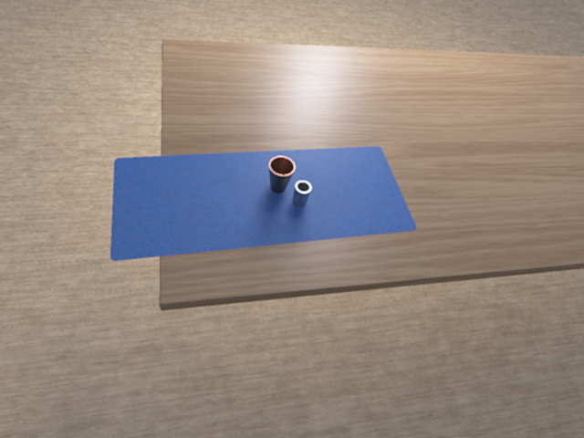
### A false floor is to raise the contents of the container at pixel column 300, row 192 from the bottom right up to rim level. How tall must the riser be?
0.050 m

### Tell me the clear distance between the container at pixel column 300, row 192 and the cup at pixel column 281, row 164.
0.017 m

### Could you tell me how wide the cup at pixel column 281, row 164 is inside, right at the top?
0.053 m

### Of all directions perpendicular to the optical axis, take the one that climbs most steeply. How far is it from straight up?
54 degrees

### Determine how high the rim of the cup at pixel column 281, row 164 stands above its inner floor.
0.067 m

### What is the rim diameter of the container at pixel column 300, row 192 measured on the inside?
0.028 m

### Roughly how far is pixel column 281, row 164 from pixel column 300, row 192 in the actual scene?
0.086 m

